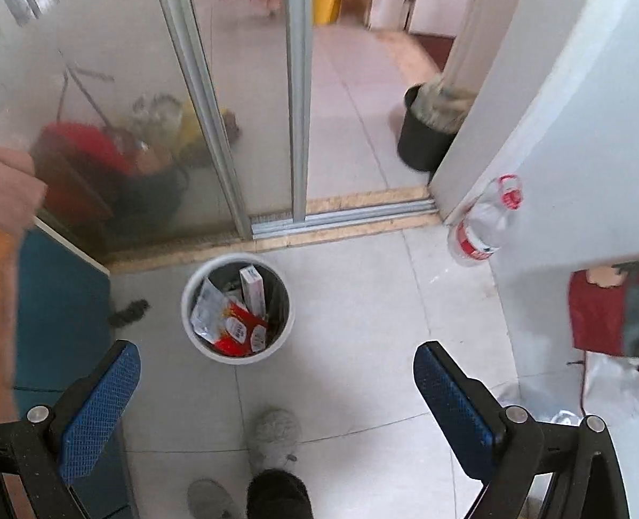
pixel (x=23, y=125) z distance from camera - 38.7 centimetres
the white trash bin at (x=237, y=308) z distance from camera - 75.7 centimetres
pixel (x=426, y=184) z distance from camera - 113.8 centimetres
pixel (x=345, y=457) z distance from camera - 81.4 centimetres
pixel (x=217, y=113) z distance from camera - 51.6 centimetres
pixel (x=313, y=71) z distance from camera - 132.2 centimetres
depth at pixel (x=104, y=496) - 51.1 centimetres
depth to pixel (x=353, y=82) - 131.1 centimetres
